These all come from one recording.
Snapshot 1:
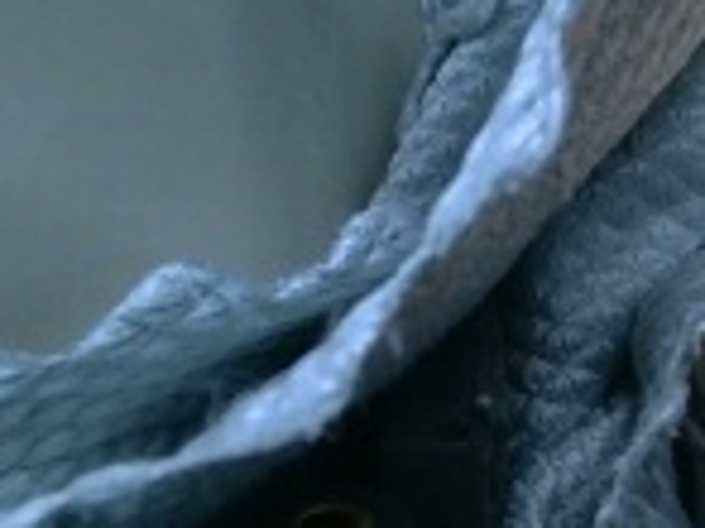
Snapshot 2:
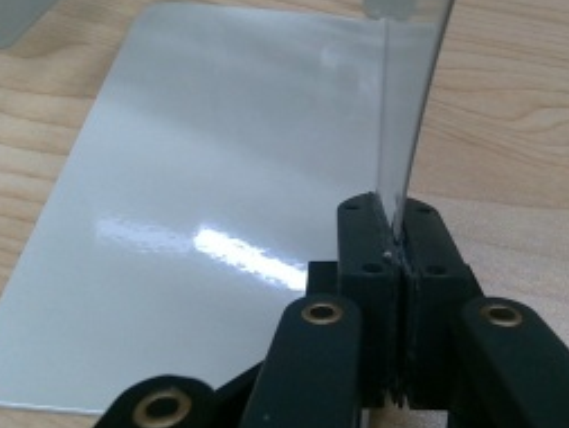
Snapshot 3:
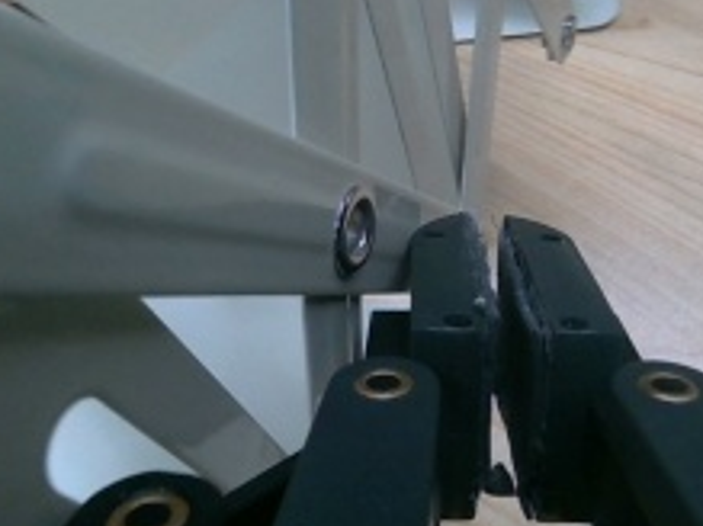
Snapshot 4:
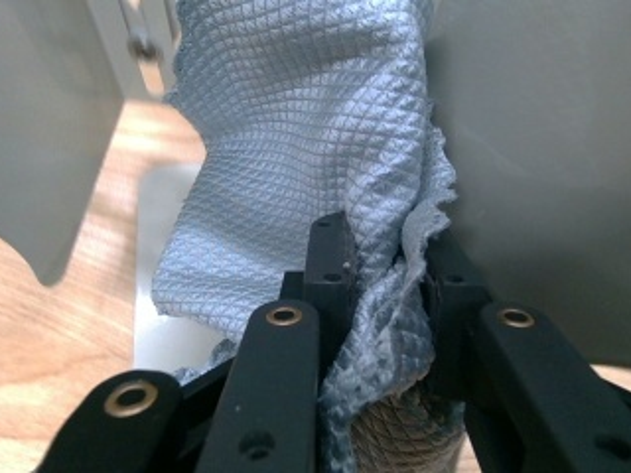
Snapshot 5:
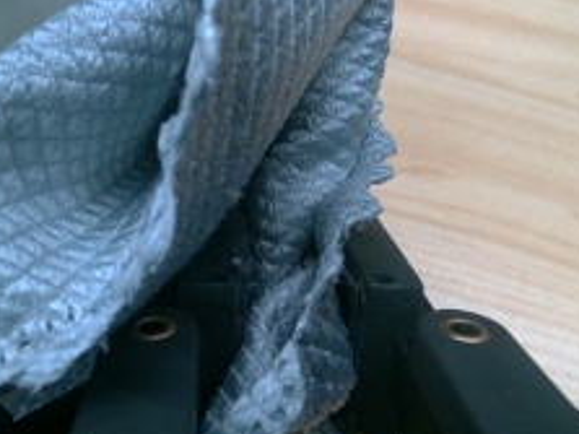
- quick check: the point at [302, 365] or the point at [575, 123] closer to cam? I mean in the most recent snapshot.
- the point at [302, 365]
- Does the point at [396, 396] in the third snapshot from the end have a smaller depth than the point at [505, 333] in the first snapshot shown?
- yes
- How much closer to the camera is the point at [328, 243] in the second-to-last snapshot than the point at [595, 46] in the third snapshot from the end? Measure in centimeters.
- 12.4 centimeters
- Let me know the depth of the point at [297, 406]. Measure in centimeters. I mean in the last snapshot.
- 7.1 centimeters
